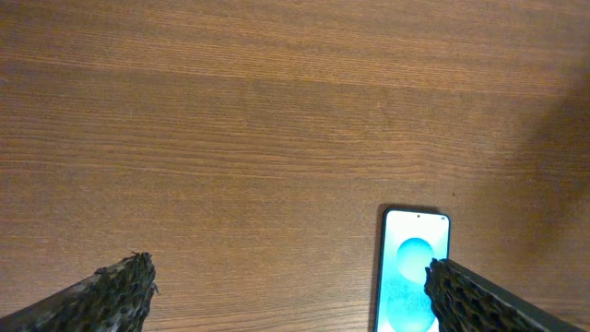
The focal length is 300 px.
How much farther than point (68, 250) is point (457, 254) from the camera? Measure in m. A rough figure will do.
Something like 0.05 metres.
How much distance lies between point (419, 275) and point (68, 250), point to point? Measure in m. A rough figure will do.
About 0.35 metres apart.
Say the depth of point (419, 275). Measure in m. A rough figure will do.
About 0.32 metres from the camera.
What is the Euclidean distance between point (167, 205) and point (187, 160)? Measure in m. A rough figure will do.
Estimated: 0.05 metres.
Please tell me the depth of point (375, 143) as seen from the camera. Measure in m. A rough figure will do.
It's about 0.33 metres away.
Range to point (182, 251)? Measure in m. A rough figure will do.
Around 0.30 metres.
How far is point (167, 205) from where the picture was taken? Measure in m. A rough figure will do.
Maybe 0.30 metres.
